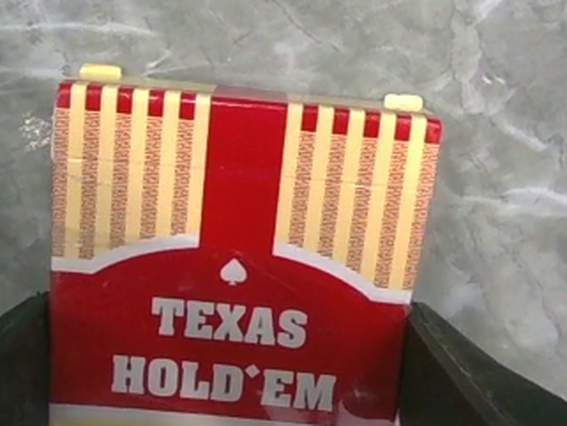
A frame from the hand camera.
Hey, which is nearer the camera, the point at <516, 304> or the point at <112, 313>? the point at <112, 313>
Is the point at <151, 375> less than 2.9 in away from where the picture was taken? no
Give the range difference of the point at <435, 299> relative to the point at <83, 271>. Measure in inches. 1.2 in
Please report the distance between the lens and the point at <235, 89>. Measure in inches. 5.6 in
The point at <202, 145> is how far from the camera? Measure in inches. 4.9 in
Can you measure the point at <235, 89> to the point at <202, 145>? Measure in inches. 0.8 in
Distance of the point at <83, 271> relative to the point at <516, 304>? Measure in inches. 3.5 in
